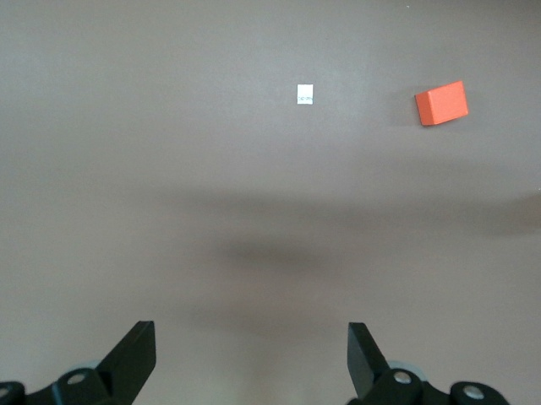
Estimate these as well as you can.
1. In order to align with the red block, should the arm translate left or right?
Right.
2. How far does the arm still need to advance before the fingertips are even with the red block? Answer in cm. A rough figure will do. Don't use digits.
Thirty-two centimetres.
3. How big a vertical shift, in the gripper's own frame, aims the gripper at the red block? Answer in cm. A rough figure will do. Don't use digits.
Up by eighteen centimetres.
